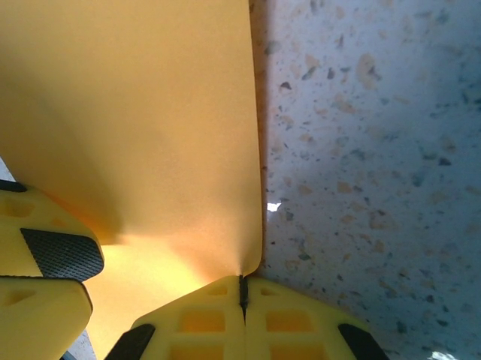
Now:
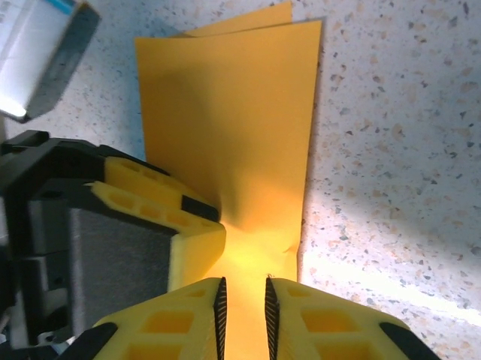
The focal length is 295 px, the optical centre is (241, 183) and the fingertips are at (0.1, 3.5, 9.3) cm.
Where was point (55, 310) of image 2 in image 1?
out of view
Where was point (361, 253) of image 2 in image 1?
[333, 280]
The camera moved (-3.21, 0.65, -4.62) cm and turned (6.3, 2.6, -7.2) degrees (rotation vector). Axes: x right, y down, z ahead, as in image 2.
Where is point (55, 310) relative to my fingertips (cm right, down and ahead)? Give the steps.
Match in image 1: out of view, so can't triangulate
Depth ≈ 11.2 cm
Right of the camera = (x − centre x) × depth / focal length = (55 − 241) × 11.2 / 295 = -7.1 cm
Down from the camera = (y − centre y) × depth / focal length = (310 − 183) × 11.2 / 295 = 4.8 cm
From the fingertips = (right, down, depth) − fingertips = (-7.1, 4.8, 11.2) − (0.1, 3.5, 9.3) = (-7.2, 1.3, 1.9) cm
Between the fingers? no
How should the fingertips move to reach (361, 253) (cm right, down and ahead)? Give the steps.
Match in image 1: (333, 280)
Lens distortion: small
Without the rotation = (333, 280) rotated by (-6.3, -2.6, 7.2) degrees = (307, 326)
Parallax in y = 326 − 253 = 73 px
Pixels from centre = 326 − 183 = 143 px
Depth = (focal length × move down − pixels from centre × move ahead) / parallax = (295 × 0.65 − 143 × (-4.62)) / 73 = (191.75 − (-660.66)) / 73 = 852.41 / 73 = 11.7 cm
Right of the camera = (x − centre x) × depth / focal length = (361 − 241) × 11.7 / 295 = 4.8 cm
Down from the camera = (y − centre y) × depth / focal length = (253 − 183) × 11.7 / 295 = 2.8 cm
From the fingertips = (right, down, depth) − fingertips = (4.8, 2.8, 11.7) − (0.1, 3.5, 9.3) = (4.7, -0.7, 2.4) cm
Between the fingers? no
